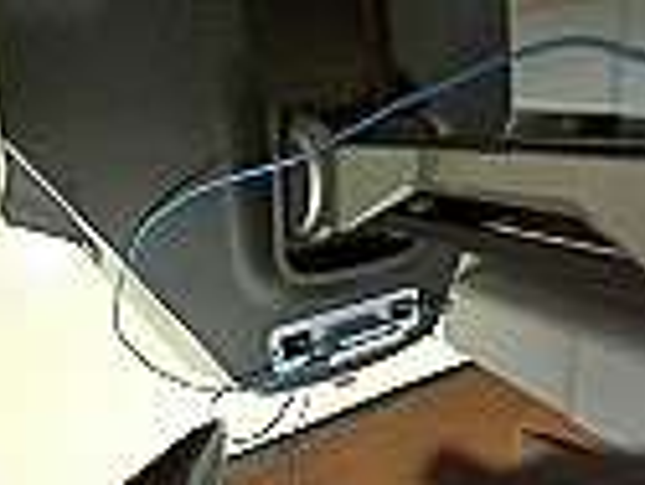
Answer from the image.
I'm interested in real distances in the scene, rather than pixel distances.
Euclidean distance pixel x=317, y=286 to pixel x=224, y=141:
7.6 inches
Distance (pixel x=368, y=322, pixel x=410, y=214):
9.3 inches
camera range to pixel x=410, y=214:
15.3 inches
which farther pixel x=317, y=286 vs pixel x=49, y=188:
pixel x=317, y=286
